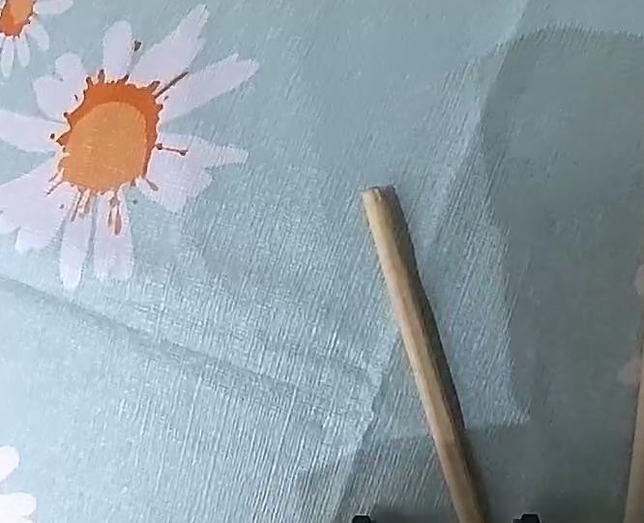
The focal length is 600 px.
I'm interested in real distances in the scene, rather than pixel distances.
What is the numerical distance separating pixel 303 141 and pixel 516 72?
0.153ft

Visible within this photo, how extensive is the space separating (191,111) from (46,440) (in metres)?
0.082

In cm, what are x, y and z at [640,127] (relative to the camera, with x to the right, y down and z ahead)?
(6.6, -3.2, 11.4)

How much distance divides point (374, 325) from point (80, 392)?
0.069 metres

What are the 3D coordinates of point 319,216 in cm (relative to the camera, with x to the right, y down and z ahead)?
(-0.1, -0.9, 12.2)

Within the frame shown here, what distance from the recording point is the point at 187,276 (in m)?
0.126

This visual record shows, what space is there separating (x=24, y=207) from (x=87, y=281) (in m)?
0.027

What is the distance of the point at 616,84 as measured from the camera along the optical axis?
0.115 m

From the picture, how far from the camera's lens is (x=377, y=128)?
0.121 m

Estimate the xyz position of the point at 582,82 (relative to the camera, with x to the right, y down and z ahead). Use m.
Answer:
(0.053, -0.041, 0.116)

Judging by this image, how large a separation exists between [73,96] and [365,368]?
94 mm

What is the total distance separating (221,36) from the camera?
12.7cm

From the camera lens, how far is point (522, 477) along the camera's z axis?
114mm

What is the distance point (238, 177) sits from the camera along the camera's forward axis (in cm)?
12.5

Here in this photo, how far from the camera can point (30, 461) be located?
0.130m

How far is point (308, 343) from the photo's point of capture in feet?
0.399

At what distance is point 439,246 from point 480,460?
1.78 inches

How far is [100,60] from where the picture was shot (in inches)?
5.15
